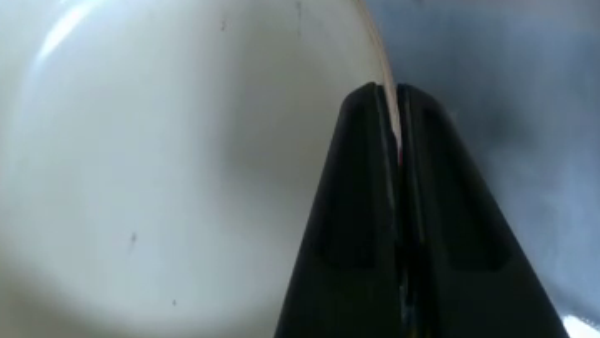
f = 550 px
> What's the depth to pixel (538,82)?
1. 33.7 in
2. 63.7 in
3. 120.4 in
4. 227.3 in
1. 33.7 in
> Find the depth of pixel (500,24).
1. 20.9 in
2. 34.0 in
2. 34.0 in
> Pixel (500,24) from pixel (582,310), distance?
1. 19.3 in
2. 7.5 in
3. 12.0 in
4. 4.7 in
1. 19.3 in
